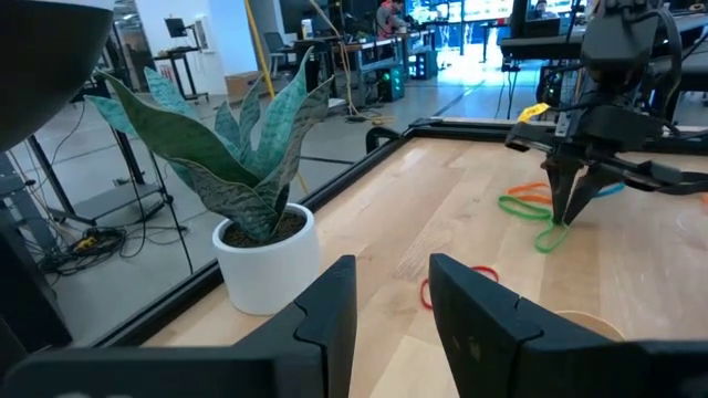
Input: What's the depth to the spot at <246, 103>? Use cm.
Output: around 28.8 centimeters
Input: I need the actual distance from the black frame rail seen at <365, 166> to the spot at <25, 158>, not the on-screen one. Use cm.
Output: around 349.9 centimeters
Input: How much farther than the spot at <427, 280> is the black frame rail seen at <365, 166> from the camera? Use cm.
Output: around 27.5 centimeters
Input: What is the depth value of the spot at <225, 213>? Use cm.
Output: around 29.8 centimeters
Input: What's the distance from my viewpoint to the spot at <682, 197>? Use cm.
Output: around 45.3 centimeters
